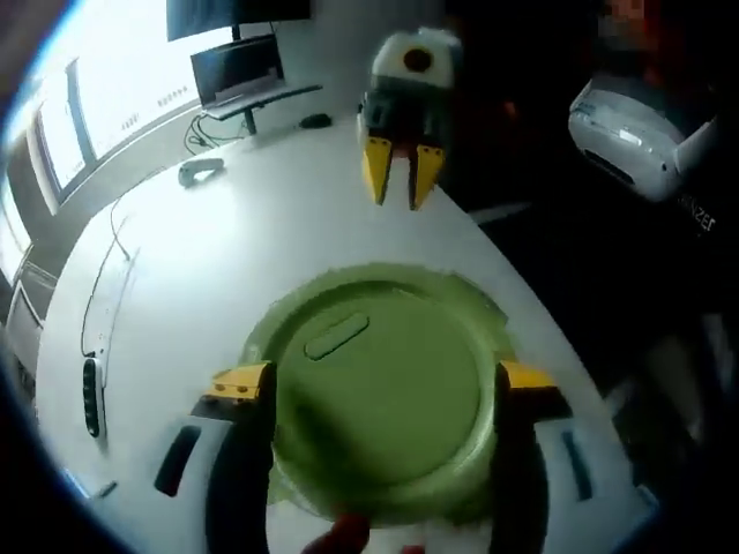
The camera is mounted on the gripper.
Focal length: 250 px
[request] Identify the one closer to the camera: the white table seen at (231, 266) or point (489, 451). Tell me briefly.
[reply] Point (489, 451) is the nearer one.
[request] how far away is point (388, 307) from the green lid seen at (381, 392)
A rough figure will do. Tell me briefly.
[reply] About 55 millimeters, straight-line.
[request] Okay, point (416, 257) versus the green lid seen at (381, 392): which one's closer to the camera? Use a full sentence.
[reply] It looks like the green lid seen at (381, 392) is nearer.
